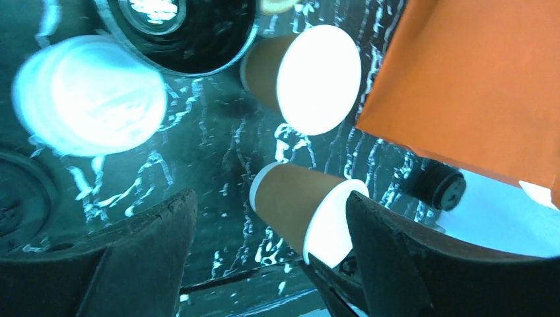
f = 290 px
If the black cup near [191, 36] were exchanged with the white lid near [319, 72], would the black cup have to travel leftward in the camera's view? no
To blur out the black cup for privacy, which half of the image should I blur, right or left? left
